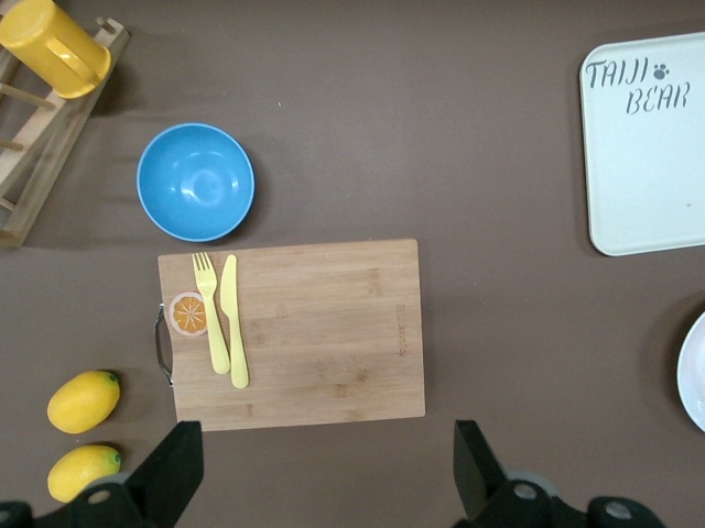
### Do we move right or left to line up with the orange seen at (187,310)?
left

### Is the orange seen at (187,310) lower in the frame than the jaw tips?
no

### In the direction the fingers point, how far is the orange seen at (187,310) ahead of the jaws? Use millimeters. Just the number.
376

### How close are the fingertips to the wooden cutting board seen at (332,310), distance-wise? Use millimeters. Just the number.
384

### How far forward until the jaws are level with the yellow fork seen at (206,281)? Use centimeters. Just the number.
37.5

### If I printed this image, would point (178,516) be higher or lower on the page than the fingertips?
lower

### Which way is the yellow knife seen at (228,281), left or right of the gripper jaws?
left

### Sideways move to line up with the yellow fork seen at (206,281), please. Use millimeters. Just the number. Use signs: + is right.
-178

